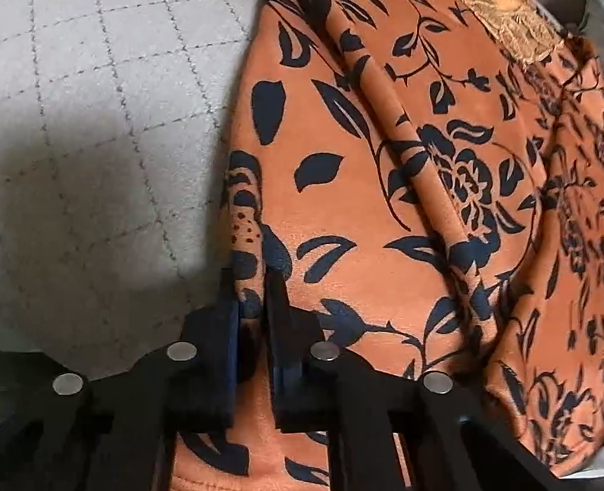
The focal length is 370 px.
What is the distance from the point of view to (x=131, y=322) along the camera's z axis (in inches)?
4.30

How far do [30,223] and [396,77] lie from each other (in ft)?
0.577

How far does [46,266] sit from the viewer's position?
10.1cm

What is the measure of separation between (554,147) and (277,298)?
0.856 feet

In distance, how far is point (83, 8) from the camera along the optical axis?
125 millimetres

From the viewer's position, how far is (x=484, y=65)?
21.6cm

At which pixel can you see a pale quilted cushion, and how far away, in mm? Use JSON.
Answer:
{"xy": [44, 43], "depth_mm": 114}

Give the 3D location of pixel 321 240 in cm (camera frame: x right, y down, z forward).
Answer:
(0.7, -0.2, 13.4)

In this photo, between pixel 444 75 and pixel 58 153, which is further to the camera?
pixel 444 75

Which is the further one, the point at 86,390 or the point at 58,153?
the point at 58,153

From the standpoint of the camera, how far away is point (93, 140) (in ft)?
0.381

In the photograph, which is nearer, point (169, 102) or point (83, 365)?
point (83, 365)

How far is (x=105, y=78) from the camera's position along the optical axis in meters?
0.122

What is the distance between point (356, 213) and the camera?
142 millimetres

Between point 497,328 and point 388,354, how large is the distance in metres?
0.062

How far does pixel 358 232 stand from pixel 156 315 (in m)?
0.080

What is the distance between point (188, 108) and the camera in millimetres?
134

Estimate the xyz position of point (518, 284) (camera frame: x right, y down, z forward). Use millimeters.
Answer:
(111, 23, 165)
